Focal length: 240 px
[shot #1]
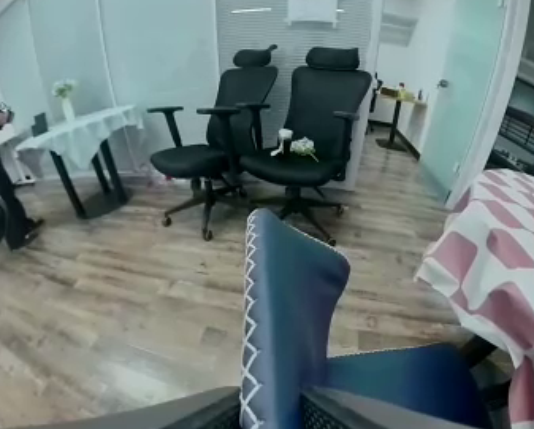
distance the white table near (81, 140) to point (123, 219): 2.2ft
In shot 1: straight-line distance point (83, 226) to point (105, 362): 4.4ft
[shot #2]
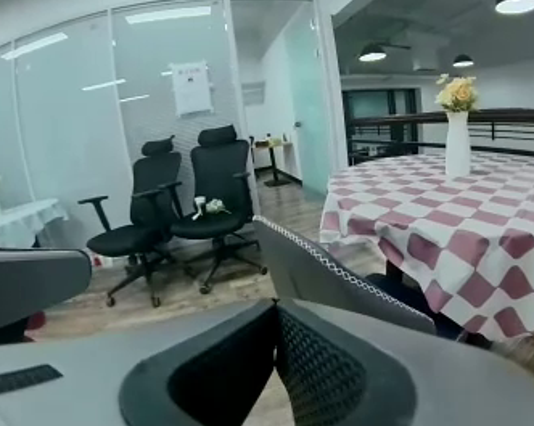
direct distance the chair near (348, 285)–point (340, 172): 2.8ft
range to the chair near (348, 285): 1.1ft
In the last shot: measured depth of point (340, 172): 3.5ft
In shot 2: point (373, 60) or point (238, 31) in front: Point (238, 31)
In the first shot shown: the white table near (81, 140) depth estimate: 4.5ft
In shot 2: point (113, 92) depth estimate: 5.9ft
